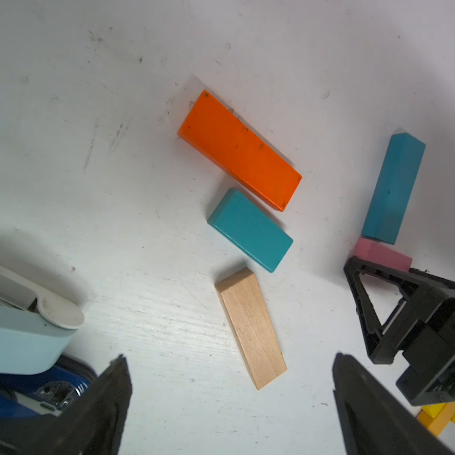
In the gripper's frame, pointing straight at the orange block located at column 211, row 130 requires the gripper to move up.
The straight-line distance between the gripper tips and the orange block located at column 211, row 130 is 0.13 m.
